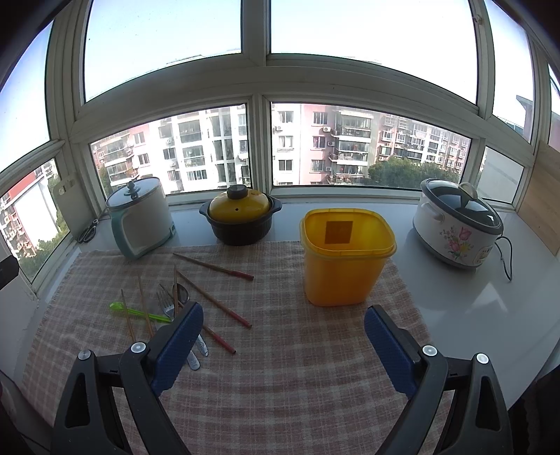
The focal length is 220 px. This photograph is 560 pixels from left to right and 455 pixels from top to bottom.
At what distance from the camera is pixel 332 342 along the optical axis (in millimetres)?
313

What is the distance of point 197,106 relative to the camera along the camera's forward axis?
19.12 inches

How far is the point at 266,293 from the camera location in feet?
1.303

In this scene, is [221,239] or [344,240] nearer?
[344,240]

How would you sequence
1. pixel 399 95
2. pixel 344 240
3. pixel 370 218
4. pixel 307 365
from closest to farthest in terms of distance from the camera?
1. pixel 307 365
2. pixel 370 218
3. pixel 344 240
4. pixel 399 95

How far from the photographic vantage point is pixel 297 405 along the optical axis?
236mm

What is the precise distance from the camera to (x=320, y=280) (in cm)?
31.9

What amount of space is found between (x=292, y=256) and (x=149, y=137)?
1.954 feet

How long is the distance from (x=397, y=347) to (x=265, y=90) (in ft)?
1.923

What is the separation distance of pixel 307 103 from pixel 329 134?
0.124 m

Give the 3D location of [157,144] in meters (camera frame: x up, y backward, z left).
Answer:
(0.327, -0.566, 0.408)

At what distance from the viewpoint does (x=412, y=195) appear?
702 millimetres

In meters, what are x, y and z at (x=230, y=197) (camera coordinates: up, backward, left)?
(0.105, -0.471, 0.116)

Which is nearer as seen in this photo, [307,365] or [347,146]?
[307,365]

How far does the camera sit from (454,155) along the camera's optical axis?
0.621 metres

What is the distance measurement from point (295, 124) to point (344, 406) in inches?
26.72

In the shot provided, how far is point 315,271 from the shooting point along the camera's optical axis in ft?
1.020

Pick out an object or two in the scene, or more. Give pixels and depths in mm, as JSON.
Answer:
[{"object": "flowered rice cooker", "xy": [457, 224], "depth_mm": 361}, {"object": "chopsticks", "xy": [215, 301], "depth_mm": 373}, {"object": "yellow container", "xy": [345, 256], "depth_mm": 273}]
